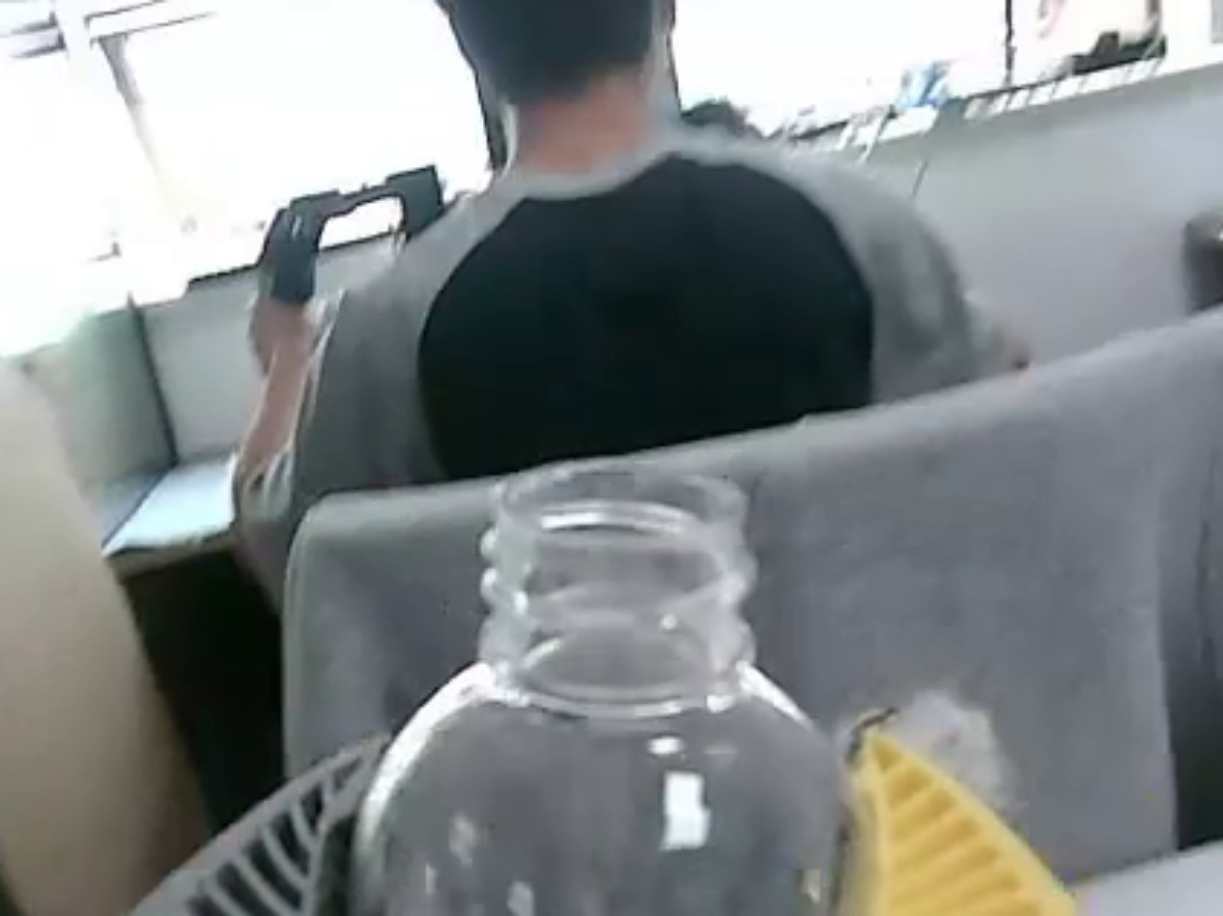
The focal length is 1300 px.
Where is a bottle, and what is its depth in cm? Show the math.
Position in the image: (604, 824)
Edge pixels: (357, 838), (841, 846)
Size in the image = sqrt((841 - 357)^2 + (846 - 838)^2) = 484 px
Actual size: about 3.8 cm
Depth = focal length * actual size / size in the image = 1300 * 3.8 / 484 = 10.2 cm
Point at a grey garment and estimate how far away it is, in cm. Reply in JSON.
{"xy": [1175, 549], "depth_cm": 53.4}
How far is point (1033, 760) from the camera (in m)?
0.52
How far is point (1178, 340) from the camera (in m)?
0.52
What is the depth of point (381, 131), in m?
2.38
